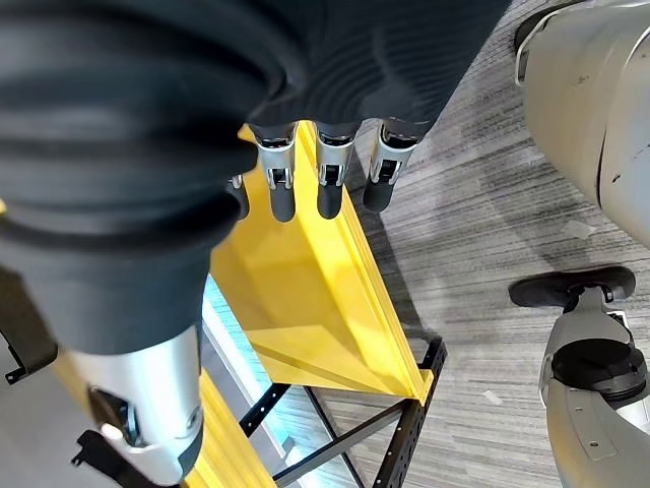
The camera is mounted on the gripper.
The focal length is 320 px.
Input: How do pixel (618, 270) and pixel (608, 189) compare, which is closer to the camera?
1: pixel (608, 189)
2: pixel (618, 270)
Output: 1
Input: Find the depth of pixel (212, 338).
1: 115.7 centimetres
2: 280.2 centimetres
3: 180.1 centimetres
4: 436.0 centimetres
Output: 1
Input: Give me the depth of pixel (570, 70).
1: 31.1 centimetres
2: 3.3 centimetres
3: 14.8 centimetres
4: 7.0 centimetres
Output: 3
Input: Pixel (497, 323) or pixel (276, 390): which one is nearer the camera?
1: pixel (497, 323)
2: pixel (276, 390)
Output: 1
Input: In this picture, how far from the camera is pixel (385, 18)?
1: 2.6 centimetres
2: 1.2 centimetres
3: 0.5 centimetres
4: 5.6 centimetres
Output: 4
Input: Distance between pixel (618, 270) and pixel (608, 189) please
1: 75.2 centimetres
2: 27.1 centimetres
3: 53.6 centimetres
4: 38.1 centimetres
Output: 3
